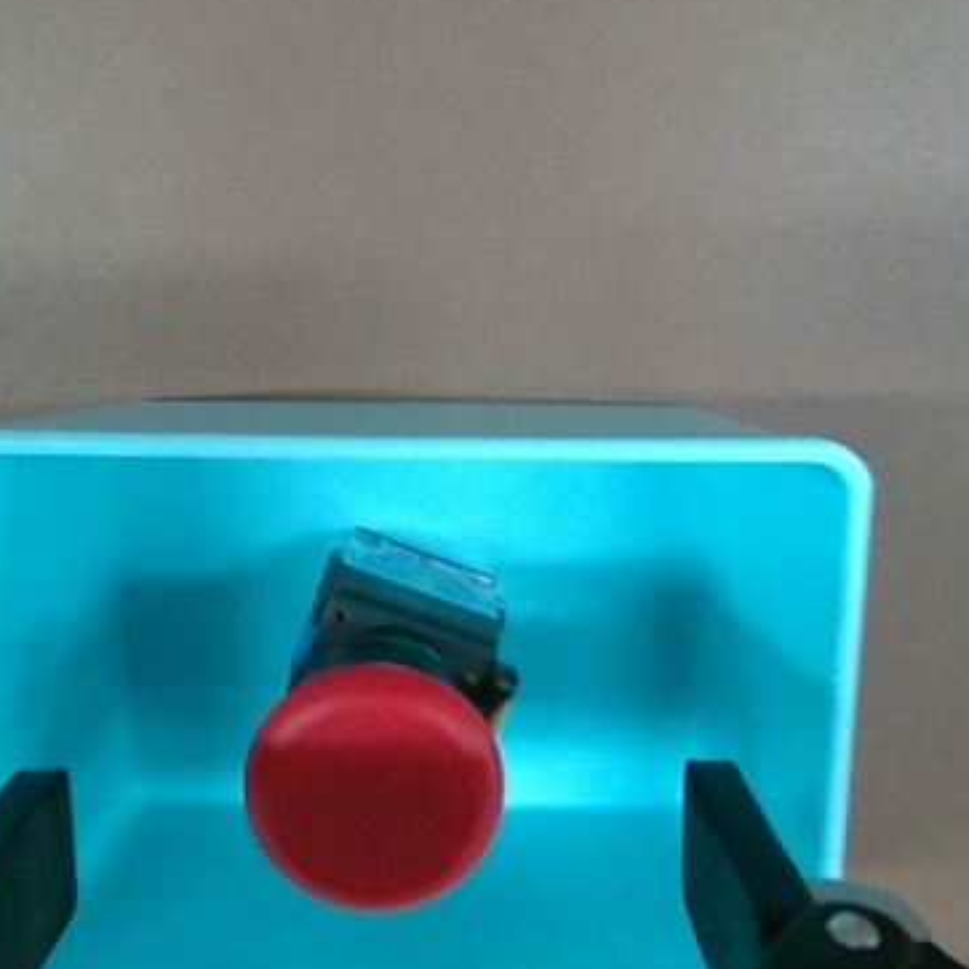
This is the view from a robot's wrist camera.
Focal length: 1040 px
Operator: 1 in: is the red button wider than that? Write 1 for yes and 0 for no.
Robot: 1
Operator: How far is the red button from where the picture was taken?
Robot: 6.0 in
